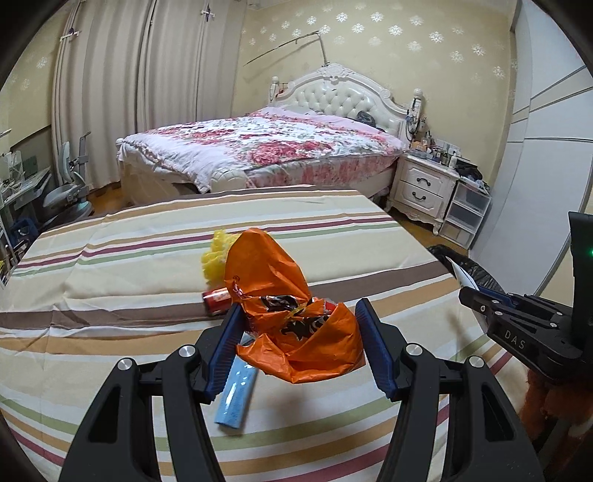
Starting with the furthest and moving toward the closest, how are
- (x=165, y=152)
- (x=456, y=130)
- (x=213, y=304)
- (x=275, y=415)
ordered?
(x=456, y=130) > (x=165, y=152) > (x=213, y=304) > (x=275, y=415)

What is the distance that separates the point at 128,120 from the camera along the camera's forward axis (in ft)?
5.48

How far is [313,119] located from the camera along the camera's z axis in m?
1.91

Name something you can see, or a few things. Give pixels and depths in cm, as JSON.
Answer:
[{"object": "crumpled orange wrapper", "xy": [274, 274], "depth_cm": 11.1}, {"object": "striped tablecloth", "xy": [111, 267], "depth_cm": 22.5}]

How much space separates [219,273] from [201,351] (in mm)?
153

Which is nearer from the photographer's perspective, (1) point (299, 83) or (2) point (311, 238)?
(2) point (311, 238)

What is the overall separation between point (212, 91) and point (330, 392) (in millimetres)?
3344

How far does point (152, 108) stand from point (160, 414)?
9.603ft

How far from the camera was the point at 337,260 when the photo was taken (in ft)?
0.94

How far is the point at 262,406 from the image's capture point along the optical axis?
0.14m

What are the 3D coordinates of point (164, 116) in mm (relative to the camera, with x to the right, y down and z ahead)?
(-1625, -1583, 2020)

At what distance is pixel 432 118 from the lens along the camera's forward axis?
1.63 meters

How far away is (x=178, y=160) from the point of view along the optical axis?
64.3 cm

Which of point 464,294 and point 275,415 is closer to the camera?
point 275,415

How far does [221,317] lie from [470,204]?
1.99 metres

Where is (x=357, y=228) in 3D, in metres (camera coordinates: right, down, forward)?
(0.091, -0.033, 0.352)

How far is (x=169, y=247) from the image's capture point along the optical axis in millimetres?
273

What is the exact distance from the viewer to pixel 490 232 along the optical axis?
112.0cm
